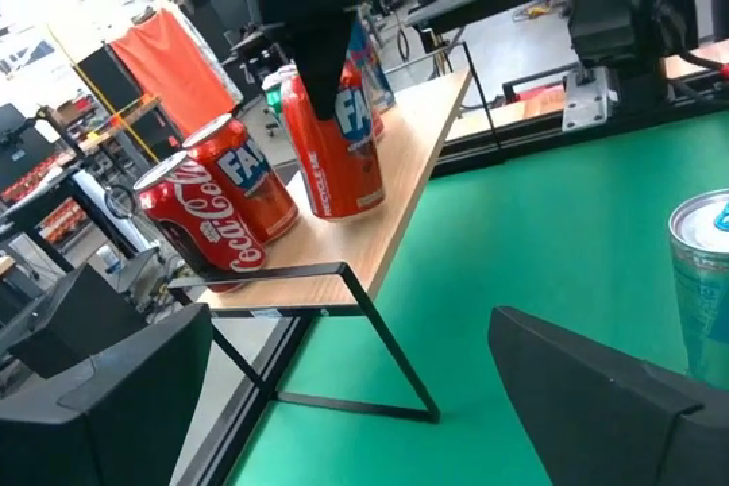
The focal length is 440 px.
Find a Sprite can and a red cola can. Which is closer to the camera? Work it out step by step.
Sprite can: at (705, 218), depth ~ 22.8 cm
Red cola can: at (186, 204), depth ~ 35.0 cm
Comparison: 22.8 < 35.0
Answer: Sprite can
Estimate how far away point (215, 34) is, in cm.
472.0
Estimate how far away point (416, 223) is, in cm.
61.0
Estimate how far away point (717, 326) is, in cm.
23.7
